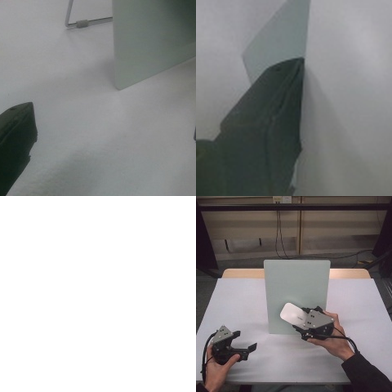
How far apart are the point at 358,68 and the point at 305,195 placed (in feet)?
0.103

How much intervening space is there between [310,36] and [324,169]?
3.3 centimetres

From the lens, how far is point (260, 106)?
74mm

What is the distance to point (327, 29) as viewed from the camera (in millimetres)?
90

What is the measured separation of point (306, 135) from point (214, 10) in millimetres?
201

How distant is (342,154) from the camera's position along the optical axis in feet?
0.265

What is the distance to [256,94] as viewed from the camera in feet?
0.262

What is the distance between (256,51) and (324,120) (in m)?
0.157

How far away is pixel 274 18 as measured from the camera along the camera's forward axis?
0.224 m

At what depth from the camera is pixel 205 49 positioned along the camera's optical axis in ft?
0.795

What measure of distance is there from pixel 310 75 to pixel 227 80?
0.152 meters

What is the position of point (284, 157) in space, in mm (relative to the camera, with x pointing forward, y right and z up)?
(74, -1, -12)

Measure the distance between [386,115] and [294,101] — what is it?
0.070 feet

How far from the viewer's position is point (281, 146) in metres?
0.072

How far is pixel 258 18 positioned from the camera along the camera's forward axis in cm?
27.1

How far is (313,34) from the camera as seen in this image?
0.091 meters

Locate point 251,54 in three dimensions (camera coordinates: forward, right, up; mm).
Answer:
(238, -26, 29)

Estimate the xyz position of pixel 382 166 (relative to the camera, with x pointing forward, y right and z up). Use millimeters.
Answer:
(78, 20, -15)
